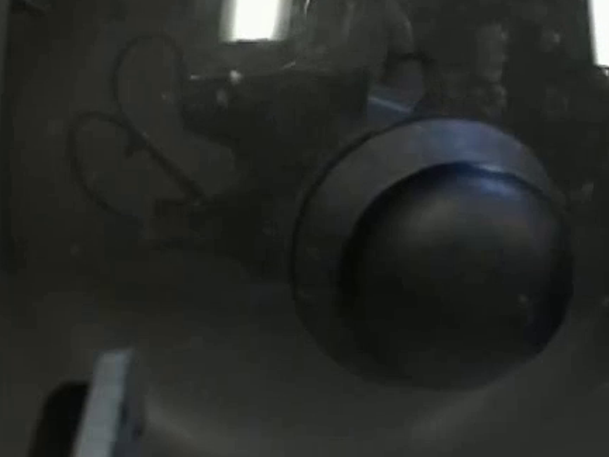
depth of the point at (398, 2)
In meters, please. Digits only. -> 0.223
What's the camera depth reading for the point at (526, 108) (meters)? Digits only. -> 0.228
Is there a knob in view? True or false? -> true
